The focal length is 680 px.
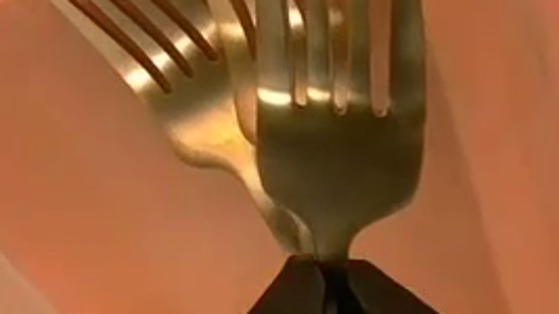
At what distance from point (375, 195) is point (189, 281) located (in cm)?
6.9

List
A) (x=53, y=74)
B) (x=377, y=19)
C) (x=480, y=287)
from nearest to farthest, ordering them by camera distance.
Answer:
(x=377, y=19)
(x=53, y=74)
(x=480, y=287)

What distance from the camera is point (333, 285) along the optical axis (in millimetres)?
95

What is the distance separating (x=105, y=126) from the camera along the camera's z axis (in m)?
0.14

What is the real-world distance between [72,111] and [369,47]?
62 millimetres

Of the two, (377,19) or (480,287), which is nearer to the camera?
(377,19)

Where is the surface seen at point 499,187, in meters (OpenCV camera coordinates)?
(0.047, 0.006, 0.144)

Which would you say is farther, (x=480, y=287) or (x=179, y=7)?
(x=480, y=287)

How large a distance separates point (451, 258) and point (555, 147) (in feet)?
0.12

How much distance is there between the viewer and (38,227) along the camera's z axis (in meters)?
0.15

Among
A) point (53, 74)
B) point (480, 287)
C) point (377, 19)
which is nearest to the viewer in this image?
point (377, 19)

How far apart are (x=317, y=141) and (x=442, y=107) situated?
1.37 inches

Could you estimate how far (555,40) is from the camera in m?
0.12

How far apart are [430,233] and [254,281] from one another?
0.140ft

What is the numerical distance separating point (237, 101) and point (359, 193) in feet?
0.08

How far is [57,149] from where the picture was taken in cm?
13.9

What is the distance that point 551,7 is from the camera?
0.12 meters

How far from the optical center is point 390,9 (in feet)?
0.35

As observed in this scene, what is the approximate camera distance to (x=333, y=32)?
107mm

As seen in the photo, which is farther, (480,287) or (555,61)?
(480,287)

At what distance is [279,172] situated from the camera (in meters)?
0.11

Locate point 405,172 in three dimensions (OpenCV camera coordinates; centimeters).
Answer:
(2.0, 0.3, 11.0)

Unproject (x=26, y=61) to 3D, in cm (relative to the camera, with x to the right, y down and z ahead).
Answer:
(-4.8, -1.8, 12.7)
